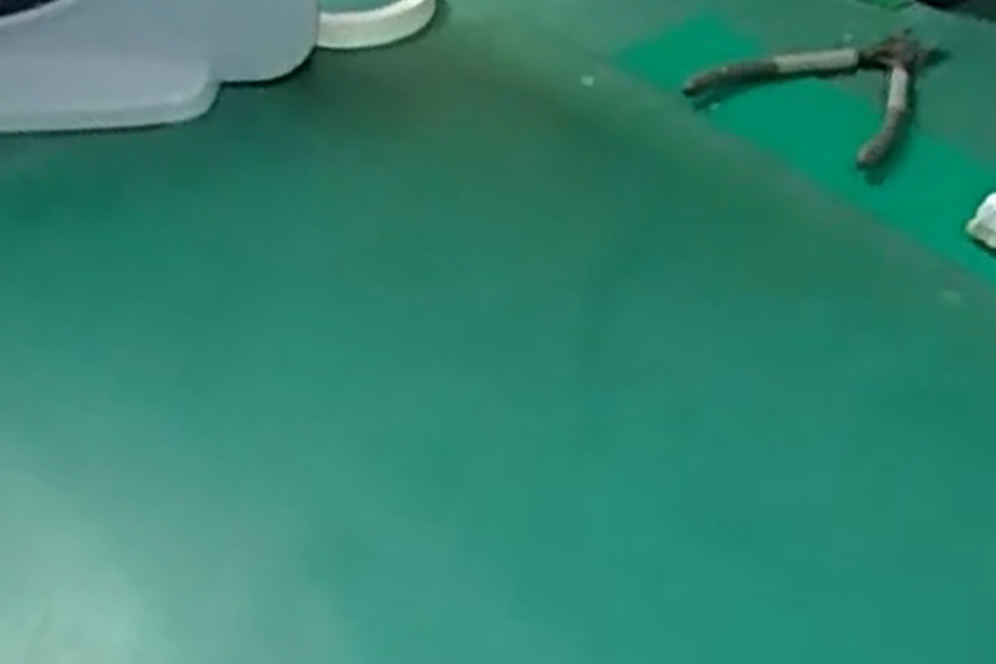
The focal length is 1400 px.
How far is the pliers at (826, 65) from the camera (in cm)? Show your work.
Edges: (690, 76), (894, 161)
Real size parallel to the image plane ≈ 11.3 cm
Size in pixels = √((894 - 690)² + (161 - 76)²) = 221 px
Distance from the camera = focal length · real size / size in pixels = 1400 · 11.3 / 221 = 71.6 cm
